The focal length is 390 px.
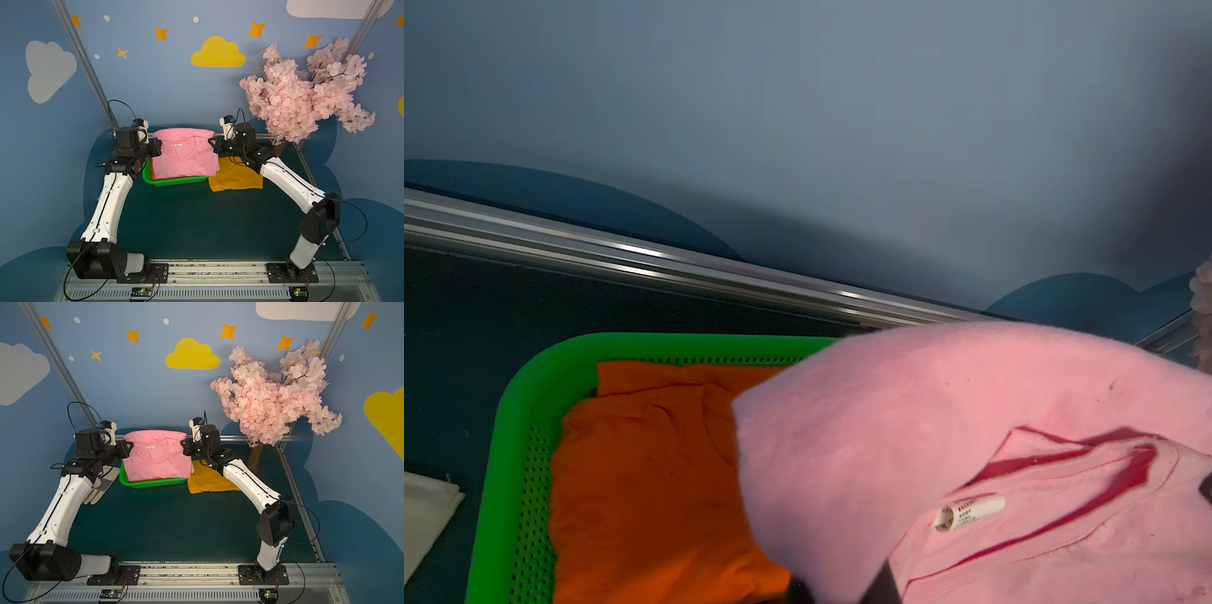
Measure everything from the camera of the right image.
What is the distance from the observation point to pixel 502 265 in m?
0.452

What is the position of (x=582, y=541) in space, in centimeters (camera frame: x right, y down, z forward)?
(-17.0, 17.3, 31.7)

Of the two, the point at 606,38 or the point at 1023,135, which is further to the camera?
the point at 1023,135

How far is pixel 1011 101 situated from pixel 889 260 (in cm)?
23.0

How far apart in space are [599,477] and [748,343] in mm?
161

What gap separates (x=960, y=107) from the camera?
14.29 inches

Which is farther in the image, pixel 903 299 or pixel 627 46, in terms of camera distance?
pixel 903 299

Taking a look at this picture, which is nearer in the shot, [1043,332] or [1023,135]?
[1043,332]

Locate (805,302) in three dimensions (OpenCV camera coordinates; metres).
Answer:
(0.001, 0.002, 0.514)

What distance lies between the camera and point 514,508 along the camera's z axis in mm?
286

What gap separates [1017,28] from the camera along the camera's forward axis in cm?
30.8

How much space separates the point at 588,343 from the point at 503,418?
0.077 m

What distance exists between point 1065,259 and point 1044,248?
5.4cm

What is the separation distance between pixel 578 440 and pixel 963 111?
442 millimetres

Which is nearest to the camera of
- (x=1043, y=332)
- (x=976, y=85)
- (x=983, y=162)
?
(x=1043, y=332)

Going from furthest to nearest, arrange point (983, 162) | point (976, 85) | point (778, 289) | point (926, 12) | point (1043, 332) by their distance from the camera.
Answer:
point (778, 289), point (983, 162), point (976, 85), point (926, 12), point (1043, 332)

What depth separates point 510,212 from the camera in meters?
0.411

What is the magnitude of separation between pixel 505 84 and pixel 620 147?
84mm

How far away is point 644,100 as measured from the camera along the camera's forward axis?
0.358 metres

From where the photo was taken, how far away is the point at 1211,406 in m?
0.140

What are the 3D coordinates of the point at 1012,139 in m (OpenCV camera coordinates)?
(0.214, -0.158, 0.388)

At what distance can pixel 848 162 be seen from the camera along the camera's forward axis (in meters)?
0.412

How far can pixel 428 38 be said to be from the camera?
0.316 m
